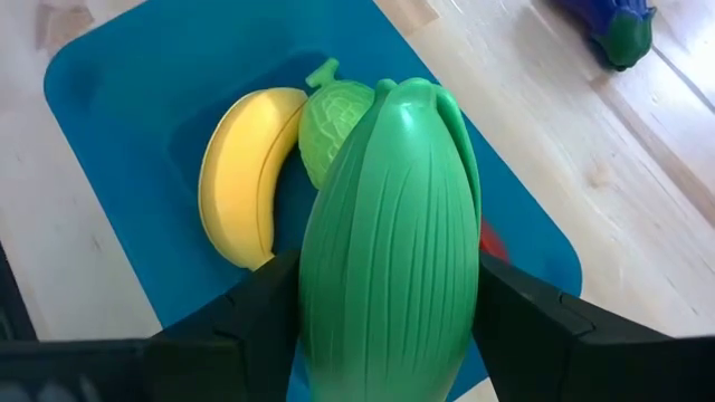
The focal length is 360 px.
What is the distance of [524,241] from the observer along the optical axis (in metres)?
0.185

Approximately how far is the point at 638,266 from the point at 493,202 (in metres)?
0.079

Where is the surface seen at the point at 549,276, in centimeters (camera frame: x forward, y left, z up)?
(18.2, -9.7, -3.8)

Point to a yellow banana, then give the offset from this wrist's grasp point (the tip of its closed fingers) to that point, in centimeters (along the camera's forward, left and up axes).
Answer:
(241,178), offset (5.3, 6.1, 2.8)

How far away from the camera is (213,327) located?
61mm

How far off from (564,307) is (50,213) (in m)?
0.247

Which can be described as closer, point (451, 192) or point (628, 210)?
point (451, 192)

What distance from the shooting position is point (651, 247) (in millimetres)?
182

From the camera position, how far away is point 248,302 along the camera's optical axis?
71mm

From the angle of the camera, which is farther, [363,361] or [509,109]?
[509,109]

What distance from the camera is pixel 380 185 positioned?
85 mm

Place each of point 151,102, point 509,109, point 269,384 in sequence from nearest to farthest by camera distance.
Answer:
point 269,384, point 151,102, point 509,109

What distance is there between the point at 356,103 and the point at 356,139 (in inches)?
2.75

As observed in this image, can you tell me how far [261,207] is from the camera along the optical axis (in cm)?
16.6

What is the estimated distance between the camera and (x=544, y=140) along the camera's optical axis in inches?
7.70

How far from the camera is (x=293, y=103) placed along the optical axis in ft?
0.550

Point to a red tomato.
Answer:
[491, 241]

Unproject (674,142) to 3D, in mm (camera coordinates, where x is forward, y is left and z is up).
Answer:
(191, -169, 30)

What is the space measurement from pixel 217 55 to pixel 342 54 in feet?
0.223
